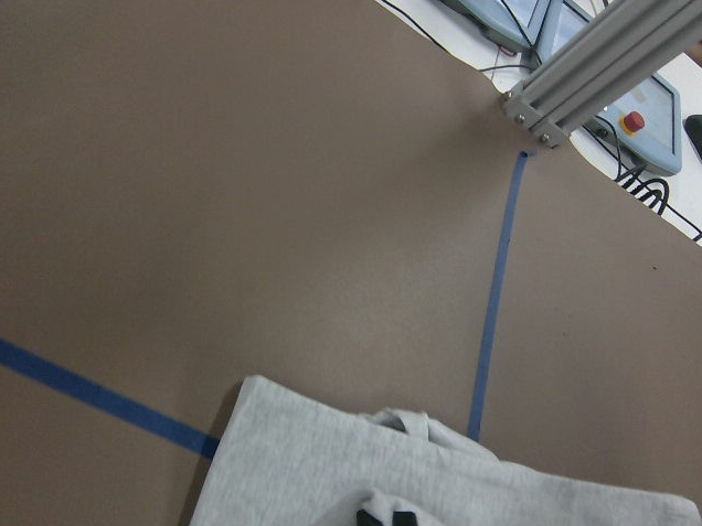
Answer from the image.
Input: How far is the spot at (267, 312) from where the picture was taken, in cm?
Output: 30.7cm
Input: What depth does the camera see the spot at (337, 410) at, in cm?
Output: 29.4cm
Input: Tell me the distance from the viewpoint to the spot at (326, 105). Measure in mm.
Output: 396mm
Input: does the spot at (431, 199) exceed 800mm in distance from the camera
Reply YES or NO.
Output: NO
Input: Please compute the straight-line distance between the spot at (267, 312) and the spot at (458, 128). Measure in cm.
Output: 26.0cm
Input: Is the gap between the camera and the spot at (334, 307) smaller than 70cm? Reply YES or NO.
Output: YES
